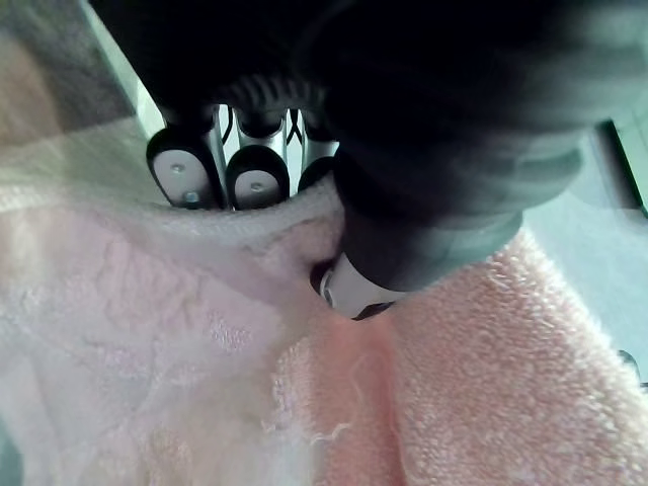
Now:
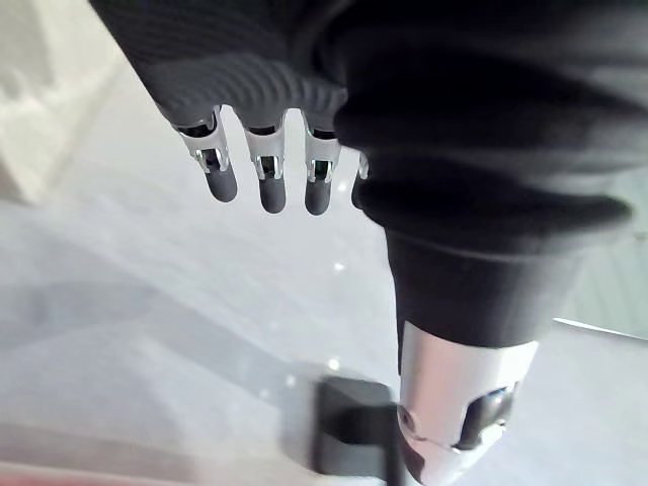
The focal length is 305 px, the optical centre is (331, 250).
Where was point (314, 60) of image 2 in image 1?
on the gripper
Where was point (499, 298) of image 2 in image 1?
on the gripper
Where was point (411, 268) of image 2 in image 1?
on the gripper
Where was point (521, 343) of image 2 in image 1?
on the gripper
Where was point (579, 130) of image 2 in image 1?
on the gripper
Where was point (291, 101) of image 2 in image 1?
on the gripper
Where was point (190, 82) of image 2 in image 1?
on the gripper
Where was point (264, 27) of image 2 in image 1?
on the gripper
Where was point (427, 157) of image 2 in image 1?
on the gripper
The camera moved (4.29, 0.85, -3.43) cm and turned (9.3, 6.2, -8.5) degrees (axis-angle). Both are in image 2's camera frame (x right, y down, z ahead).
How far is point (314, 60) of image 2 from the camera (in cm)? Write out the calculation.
Same point in image 1: it moves with the camera, so can't triangulate
Depth ≈ 5.9 cm
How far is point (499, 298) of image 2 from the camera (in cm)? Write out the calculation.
Same point in image 1: it moves with the camera, so can't triangulate
Depth ≈ 6.0 cm
